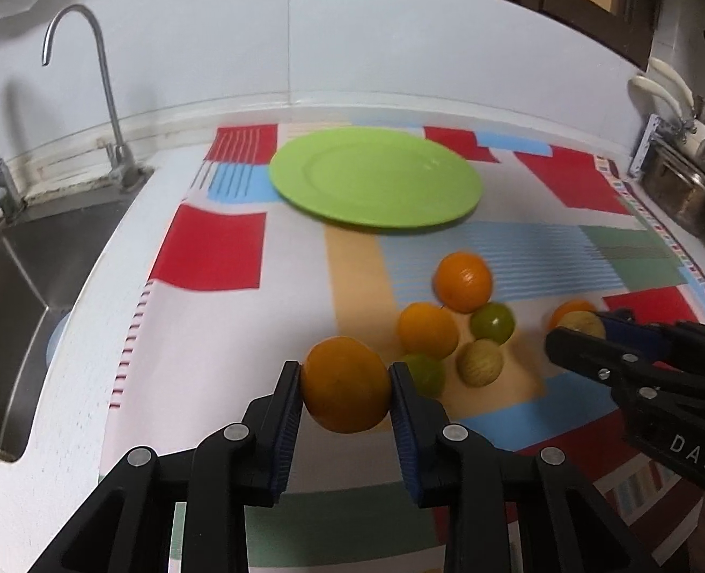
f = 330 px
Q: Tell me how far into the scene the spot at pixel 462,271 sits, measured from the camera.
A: around 0.196 meters
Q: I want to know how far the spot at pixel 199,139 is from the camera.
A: around 0.399 meters
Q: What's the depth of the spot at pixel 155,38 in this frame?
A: around 0.287 meters
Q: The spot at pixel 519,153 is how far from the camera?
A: around 0.441 meters
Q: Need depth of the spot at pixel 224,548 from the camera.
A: around 0.040 meters
